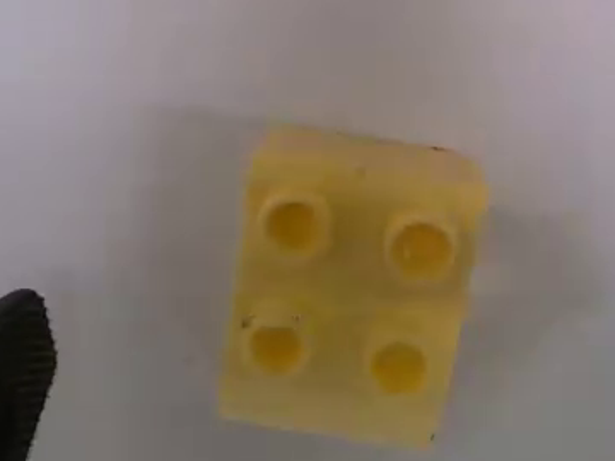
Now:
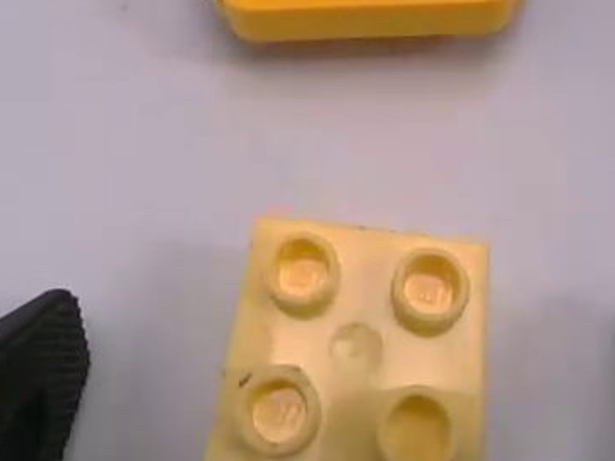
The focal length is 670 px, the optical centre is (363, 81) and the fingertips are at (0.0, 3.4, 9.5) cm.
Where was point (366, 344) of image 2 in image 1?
[361, 295]
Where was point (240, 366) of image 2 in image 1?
[241, 309]
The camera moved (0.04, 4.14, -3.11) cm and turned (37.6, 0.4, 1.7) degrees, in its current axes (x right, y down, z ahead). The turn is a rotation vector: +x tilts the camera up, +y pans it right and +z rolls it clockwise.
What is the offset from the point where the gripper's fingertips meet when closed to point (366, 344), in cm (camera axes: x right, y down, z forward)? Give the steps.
In image 1: (361, 295)
Lens distortion: small
With the camera's turn undone = (361, 295) rotated by (-37.6, -0.4, -1.7) degrees = (374, 1049)
Disparity in y = 1049 − 344 = 705 px
Pixels from centre = 1049 − 81 = 968 px
Depth = (focal length × move down − pixels from centre × move ahead) ÷ disparity = (670 × 4.14 − 968 × (-3.11)) ÷ 705 = (2773.8 − (-3010.48)) ÷ 705 = 5784.28 ÷ 705 = 8.2 cm
Right of the camera = (x − centre x) × depth ÷ focal length = (366 − 363) × 8.2 ÷ 670 = 0.0 cm
Down from the camera = (y − centre y) × depth ÷ focal length = (344 − 81) × 8.2 ÷ 670 = 3.2 cm
Offset = (right, down, depth) − fingertips = (0.0, 3.2, 8.2) − (0.0, 3.4, 9.5) = (0.0, -0.2, -1.3) cm
Is that point where the fingertips would close? yes
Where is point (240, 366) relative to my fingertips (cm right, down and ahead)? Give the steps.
In image 1: (241, 309)
Lens distortion: small
With the camera's turn undone = (241, 309) rotated by (-37.6, -0.4, -1.7) degrees = (168, 1099)
Disparity in y = 1099 − 366 = 733 px
Pixels from centre = 1099 − 81 = 1018 px
Depth = (focal length × move down − pixels from centre × move ahead) ÷ disparity = (670 × 4.14 − 1018 × (-3.11)) ÷ 733 = (2773.8 − (-3165.98)) ÷ 733 = 5939.78 ÷ 733 = 8.1 cm
Right of the camera = (x − centre x) × depth ÷ focal length = (240 − 363) × 8.1 ÷ 670 = -1.5 cm
Down from the camera = (y − centre y) × depth ÷ focal length = (366 − 81) × 8.1 ÷ 670 = 3.4 cm
Offset = (right, down, depth) − fingertips = (-1.5, 3.4, 8.1) − (0.0, 3.4, 9.5) = (-1.5, 0.0, -1.4) cm
Is that point where the fingertips would close? yes
